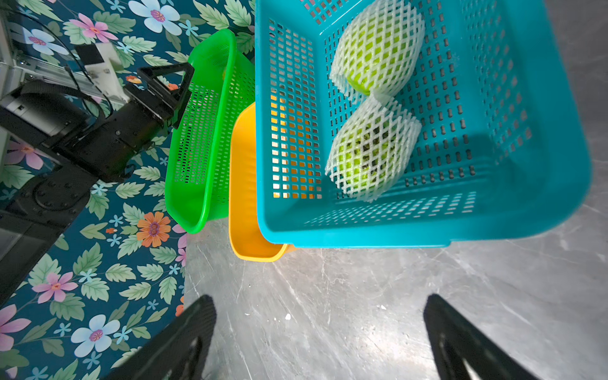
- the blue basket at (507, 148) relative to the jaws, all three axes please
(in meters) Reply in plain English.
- Should be 0.15 metres to the right, 0.04 metres up and 0.10 metres forward.
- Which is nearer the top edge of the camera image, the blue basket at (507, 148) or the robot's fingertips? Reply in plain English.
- The blue basket at (507, 148) is nearer the top of the camera image than the robot's fingertips.
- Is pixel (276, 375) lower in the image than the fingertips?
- Yes.
